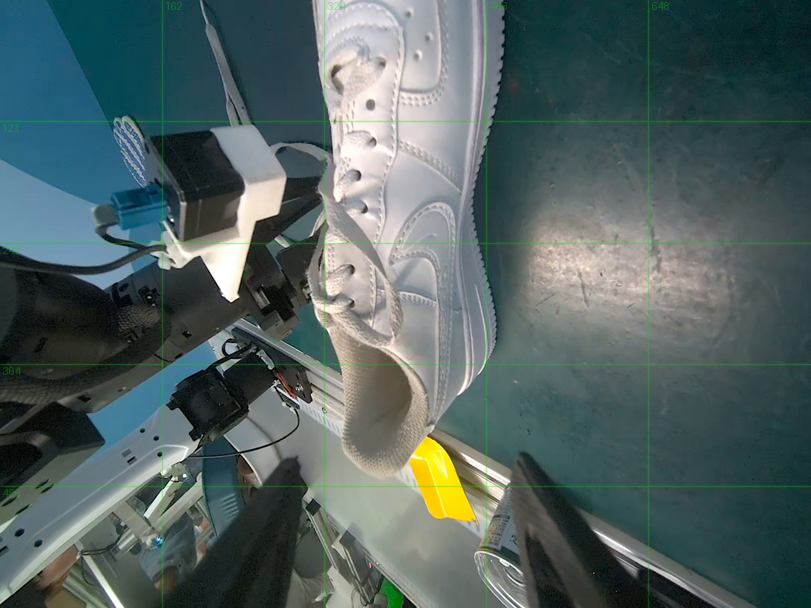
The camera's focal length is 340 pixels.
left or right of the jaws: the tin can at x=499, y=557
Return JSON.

{"answer": "right"}

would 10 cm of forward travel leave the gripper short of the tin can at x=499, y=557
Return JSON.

{"answer": false}

